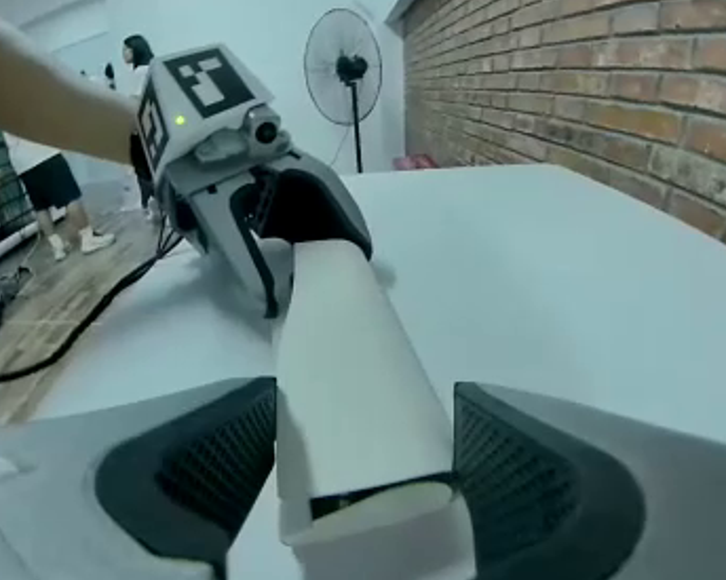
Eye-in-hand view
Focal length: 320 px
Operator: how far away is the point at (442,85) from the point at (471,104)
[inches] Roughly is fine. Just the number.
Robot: 16
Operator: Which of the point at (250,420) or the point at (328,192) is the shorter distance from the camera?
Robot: point at (250,420)
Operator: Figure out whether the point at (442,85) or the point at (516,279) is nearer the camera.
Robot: point at (516,279)
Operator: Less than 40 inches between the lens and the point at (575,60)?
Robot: yes
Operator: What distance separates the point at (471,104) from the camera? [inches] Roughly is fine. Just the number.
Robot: 42
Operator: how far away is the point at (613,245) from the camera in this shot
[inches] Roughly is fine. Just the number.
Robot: 11
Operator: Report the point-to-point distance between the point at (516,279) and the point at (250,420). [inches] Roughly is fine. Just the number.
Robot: 9
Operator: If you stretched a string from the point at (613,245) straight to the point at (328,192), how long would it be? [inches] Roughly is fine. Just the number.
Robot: 11
